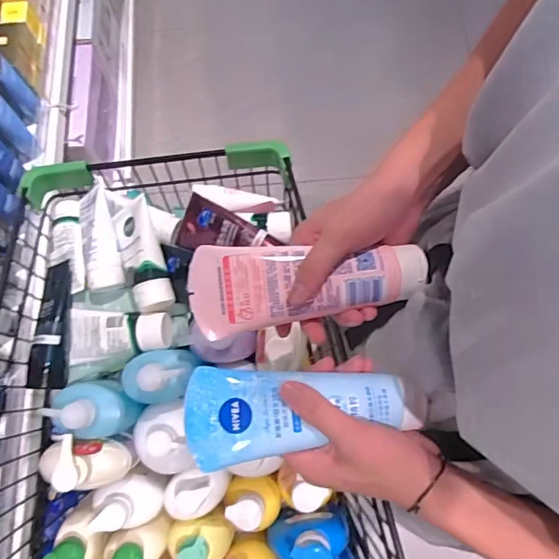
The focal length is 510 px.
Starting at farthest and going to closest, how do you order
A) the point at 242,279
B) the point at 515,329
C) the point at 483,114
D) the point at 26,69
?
the point at 26,69
the point at 242,279
the point at 483,114
the point at 515,329

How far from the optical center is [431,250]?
0.38 meters

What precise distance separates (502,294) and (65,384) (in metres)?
0.56

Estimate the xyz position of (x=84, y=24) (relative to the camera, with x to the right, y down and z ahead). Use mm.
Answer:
(-456, -598, 1183)

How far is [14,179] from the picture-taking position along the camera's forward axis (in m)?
0.91

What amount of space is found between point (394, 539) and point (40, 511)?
50.3cm

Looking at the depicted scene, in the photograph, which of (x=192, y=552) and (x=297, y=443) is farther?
(x=192, y=552)

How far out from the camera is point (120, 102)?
1.33 meters

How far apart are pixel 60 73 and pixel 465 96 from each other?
95.5 centimetres

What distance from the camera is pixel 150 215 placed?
2.179ft

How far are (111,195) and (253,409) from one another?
17.28 inches

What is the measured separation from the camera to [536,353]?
0.24 m

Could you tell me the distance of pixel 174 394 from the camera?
2.130 ft

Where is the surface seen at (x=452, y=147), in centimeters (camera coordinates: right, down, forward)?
(12.8, -9.7, 37.4)

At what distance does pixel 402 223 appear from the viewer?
1.247 feet

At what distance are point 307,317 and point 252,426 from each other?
0.09 meters

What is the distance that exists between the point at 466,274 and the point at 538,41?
0.13 meters

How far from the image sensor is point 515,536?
0.31m

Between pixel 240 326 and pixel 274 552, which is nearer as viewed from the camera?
pixel 240 326

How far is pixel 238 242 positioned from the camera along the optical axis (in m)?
0.64

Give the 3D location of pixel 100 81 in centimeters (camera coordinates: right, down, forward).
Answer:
(-44.3, -48.9, 124.8)

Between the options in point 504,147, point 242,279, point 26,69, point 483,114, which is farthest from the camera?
point 26,69

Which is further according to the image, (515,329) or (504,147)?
(504,147)
